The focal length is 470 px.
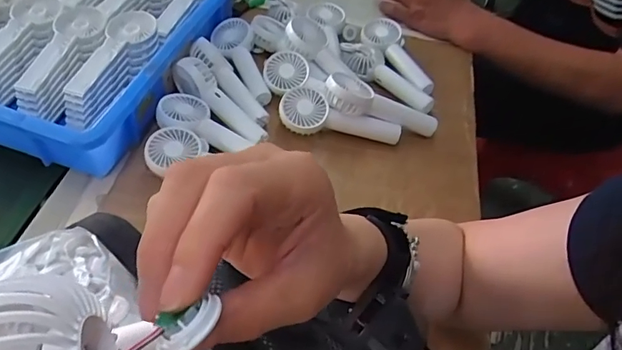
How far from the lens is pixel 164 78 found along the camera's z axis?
553 millimetres

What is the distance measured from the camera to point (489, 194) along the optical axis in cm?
144.8

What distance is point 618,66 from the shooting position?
668mm

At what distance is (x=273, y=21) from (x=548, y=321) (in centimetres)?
50.6

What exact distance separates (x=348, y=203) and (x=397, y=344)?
10.89 inches

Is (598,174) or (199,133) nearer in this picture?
(199,133)

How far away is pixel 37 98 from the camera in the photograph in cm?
49.1

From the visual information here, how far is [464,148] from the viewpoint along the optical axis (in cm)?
59.7

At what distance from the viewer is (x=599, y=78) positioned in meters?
0.680

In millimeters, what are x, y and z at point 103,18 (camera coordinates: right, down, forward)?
(-246, -185, 559)

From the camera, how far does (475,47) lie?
71.4 cm

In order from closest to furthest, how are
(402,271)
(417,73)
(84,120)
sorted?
1. (402,271)
2. (84,120)
3. (417,73)

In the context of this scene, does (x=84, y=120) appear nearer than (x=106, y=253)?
No

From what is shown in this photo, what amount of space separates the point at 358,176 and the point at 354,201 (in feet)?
0.093

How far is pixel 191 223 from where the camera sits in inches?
5.62

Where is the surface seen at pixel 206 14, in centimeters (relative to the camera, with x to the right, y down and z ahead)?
(-13.9, -21.3, 62.5)

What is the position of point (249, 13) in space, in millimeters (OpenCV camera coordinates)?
(-96, -252, 738)

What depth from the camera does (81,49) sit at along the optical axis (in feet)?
1.763

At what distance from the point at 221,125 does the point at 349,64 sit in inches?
8.09

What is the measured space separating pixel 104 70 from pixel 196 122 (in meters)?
0.113

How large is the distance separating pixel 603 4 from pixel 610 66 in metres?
0.121

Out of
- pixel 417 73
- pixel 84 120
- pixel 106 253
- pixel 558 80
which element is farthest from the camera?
pixel 558 80
